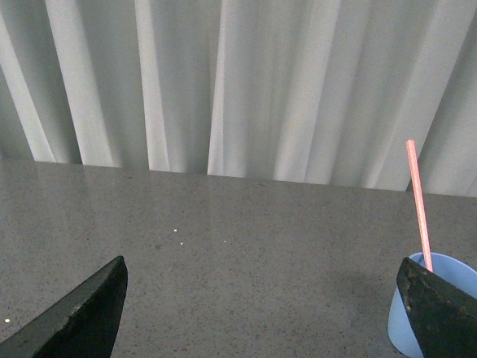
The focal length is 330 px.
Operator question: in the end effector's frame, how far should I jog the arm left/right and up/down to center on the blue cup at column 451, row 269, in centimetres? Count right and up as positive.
22.8, -16.6
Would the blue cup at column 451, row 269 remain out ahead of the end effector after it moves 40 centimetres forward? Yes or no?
no
